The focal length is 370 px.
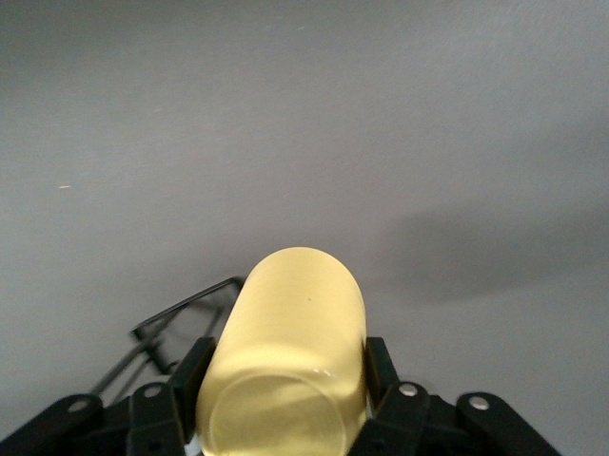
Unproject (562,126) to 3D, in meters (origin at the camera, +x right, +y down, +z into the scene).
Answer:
(0.200, -0.080, 0.284)

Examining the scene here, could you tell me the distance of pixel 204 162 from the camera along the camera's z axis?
33.1 centimetres

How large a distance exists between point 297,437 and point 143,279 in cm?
30.4

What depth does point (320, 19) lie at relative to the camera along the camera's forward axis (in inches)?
11.34

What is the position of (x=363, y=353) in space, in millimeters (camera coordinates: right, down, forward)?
(22, 49, 143)

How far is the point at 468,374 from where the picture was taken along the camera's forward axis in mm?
351

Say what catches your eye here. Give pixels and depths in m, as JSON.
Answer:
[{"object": "yellow cup", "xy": [290, 332], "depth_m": 0.122}, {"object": "rack", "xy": [182, 318], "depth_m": 0.377}]

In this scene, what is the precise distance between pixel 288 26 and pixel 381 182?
147mm

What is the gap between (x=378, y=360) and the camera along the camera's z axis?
0.133 metres

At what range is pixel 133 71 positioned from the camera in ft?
1.044

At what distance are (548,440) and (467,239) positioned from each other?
225mm

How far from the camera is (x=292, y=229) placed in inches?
13.25

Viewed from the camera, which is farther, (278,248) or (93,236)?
(93,236)

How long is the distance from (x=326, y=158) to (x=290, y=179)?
3.7 cm

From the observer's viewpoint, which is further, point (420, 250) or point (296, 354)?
point (420, 250)

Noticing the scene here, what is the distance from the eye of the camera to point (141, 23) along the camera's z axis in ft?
1.007

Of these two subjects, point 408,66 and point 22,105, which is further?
point 22,105

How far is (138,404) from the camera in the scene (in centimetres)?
10.7
